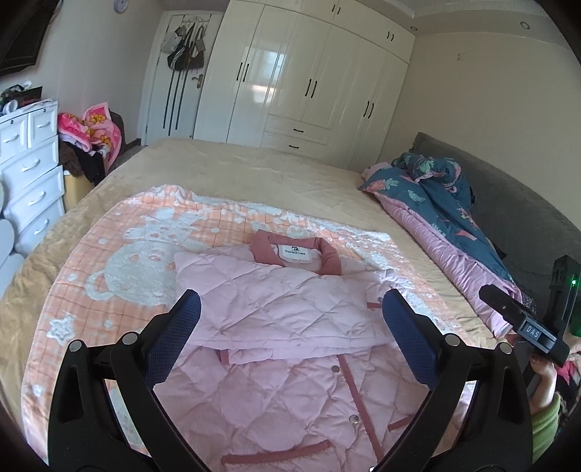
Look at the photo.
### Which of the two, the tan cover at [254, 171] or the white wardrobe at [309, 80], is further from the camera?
The white wardrobe

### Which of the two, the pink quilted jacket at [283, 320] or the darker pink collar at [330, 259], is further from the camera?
The darker pink collar

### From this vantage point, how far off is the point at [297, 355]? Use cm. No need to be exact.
~31 centimetres

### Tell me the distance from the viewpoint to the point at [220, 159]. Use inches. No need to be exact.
~45 inches

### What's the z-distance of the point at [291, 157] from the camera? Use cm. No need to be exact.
~163 centimetres

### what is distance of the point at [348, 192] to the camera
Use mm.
~1270 millimetres

